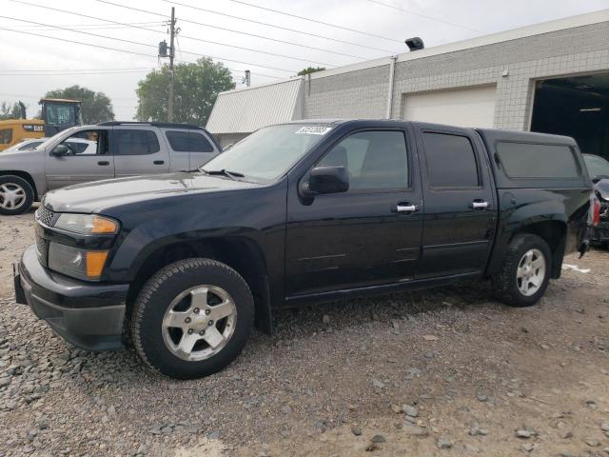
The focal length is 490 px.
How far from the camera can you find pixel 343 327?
4.12 m

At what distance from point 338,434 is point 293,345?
1.15 meters

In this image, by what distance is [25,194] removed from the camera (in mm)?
9523

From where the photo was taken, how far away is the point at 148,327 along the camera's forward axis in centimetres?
292

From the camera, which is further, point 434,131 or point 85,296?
point 434,131

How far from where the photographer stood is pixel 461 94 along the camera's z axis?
16.1m

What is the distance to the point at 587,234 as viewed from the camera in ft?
17.9

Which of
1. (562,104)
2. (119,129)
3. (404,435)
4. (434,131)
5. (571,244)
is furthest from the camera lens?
(562,104)

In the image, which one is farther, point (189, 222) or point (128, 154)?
point (128, 154)

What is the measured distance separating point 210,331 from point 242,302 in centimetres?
27

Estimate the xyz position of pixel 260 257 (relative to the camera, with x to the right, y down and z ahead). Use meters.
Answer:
(-0.30, 0.20, 3.32)

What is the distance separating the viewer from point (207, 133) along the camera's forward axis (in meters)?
10.2

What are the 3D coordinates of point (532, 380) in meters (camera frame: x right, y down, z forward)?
(1.57, 1.05, 3.36)

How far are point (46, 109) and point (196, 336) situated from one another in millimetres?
25439

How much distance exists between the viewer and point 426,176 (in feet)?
13.3

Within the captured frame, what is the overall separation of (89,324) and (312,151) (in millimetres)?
1862

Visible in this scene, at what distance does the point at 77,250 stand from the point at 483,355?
116 inches

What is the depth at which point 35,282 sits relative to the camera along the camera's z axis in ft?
9.86

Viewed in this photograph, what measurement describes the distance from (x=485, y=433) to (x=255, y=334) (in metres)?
1.87

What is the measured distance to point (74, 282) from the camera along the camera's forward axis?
2.87m

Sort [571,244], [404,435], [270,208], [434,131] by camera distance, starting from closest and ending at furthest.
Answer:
[404,435] < [270,208] < [434,131] < [571,244]

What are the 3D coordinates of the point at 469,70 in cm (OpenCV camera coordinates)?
(526, -502, 1553)

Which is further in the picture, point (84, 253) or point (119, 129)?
point (119, 129)
